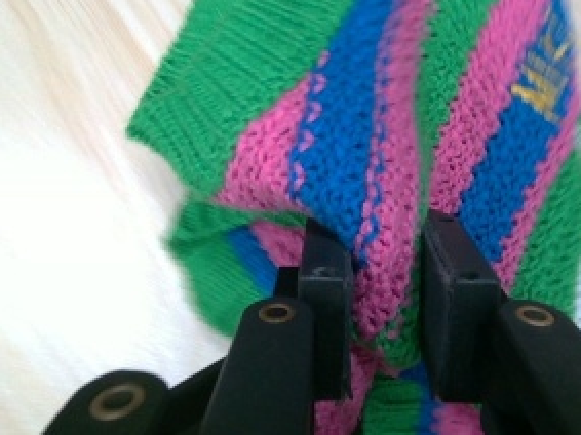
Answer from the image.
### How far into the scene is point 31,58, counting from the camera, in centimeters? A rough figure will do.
Roughly 16 cm from the viewpoint.

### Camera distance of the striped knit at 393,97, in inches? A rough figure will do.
3 in or so.

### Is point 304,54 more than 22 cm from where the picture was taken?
no

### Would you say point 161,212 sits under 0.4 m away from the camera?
yes

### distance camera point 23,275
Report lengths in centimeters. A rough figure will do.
Point 23,275 sits about 15 cm away.

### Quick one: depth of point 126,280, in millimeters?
Looks like 145 mm.

